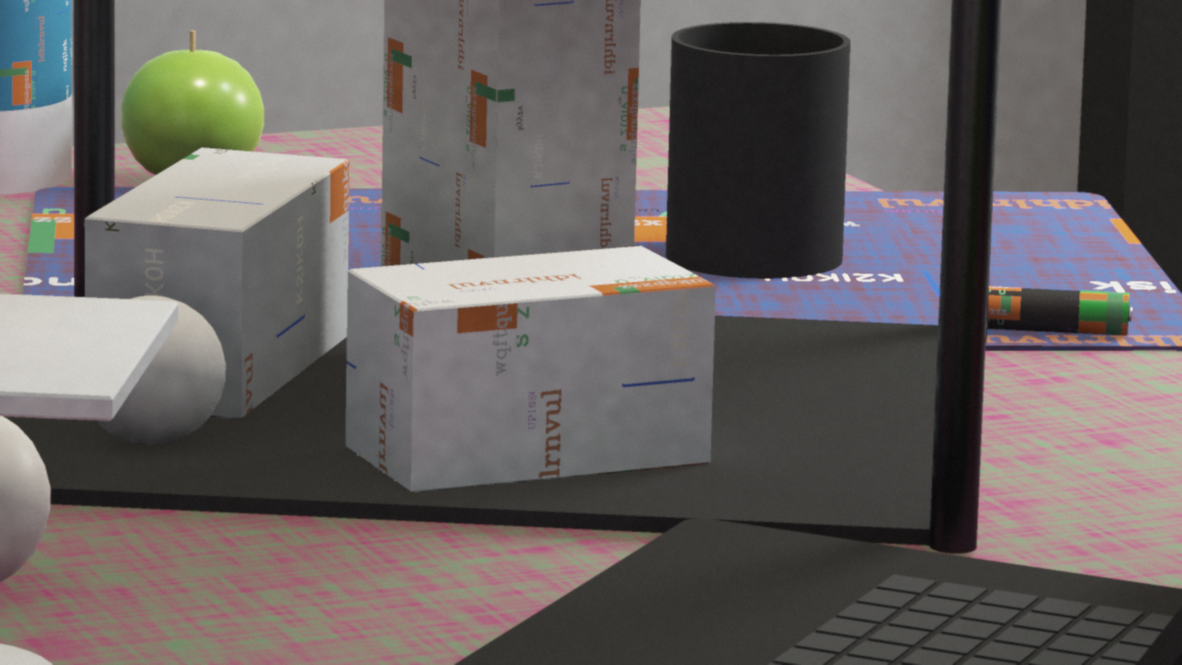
1. Is it the box @ (529, 368) or the mug @ (757, 150) that's farther from the camera? Answer in a sentence.
Of the box @ (529, 368) and the mug @ (757, 150), the more distant from the viewpoint is the mug.
2. Is it pixel (200, 494) or the battery @ (1058, 310) that's farther from the camera? Answer in a sentence.
Of pixel (200, 494) and the battery @ (1058, 310), the more distant from the viewpoint is the battery @ (1058, 310).
3. Is it pixel (621, 250) or pixel (844, 163) that's farther from the camera? Answer in a sentence.
Of pixel (621, 250) and pixel (844, 163), the more distant from the viewpoint is pixel (844, 163).
4. Is it pixel (929, 195) or pixel (85, 441) that's farther from the camera? Answer in a sentence.
Of pixel (929, 195) and pixel (85, 441), the more distant from the viewpoint is pixel (929, 195).
5. What's the depth to pixel (450, 140)? Answer in a sentence.
Pixel (450, 140) is at a depth of 2.01 m.
6. What's the as-the-crow-flies distance from pixel (450, 140) to pixel (886, 467)? Answer in a sentence.
Pixel (450, 140) and pixel (886, 467) are 0.23 m apart.
7. What's the camera depth reading for pixel (886, 467)? Answer in a sentence.
Looking through the camera, pixel (886, 467) is about 1.92 m away.
